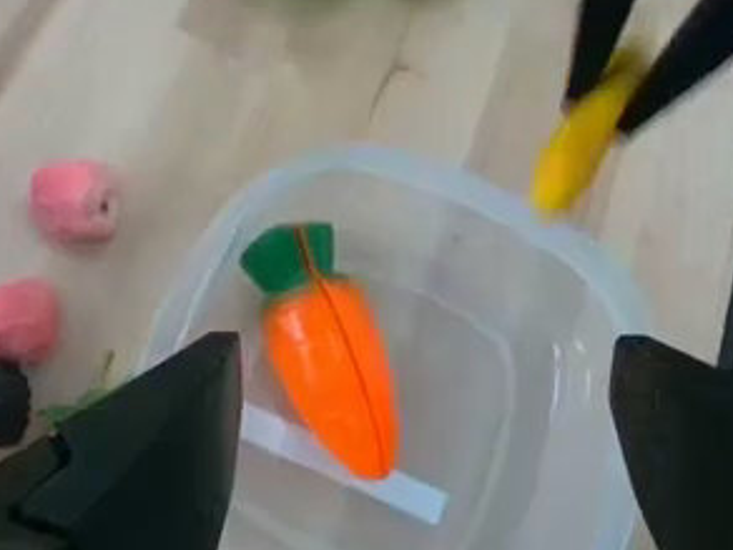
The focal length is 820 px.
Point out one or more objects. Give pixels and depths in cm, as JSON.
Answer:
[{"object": "orange carrot", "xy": [330, 377], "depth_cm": 27.3}]

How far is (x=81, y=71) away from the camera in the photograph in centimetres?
30.8

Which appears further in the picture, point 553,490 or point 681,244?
point 681,244

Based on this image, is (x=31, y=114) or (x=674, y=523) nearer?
(x=674, y=523)

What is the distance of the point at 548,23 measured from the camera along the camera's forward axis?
0.380 m

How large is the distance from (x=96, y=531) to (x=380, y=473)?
22.0 centimetres

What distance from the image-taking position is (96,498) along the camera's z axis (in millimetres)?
64

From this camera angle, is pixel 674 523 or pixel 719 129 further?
pixel 719 129

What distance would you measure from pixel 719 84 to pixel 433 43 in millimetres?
154

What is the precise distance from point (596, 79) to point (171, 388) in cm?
14.1

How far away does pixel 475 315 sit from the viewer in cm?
33.6

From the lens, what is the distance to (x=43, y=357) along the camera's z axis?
279 mm

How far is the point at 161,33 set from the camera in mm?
321

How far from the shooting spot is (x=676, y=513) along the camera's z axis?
0.092 meters

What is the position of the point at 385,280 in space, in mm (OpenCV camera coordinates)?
(7, 2, 327)

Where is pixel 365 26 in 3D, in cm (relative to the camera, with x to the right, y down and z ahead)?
(-0.1, -10.9, 35.0)

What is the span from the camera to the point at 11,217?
0.289 meters

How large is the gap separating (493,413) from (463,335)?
0.033 metres
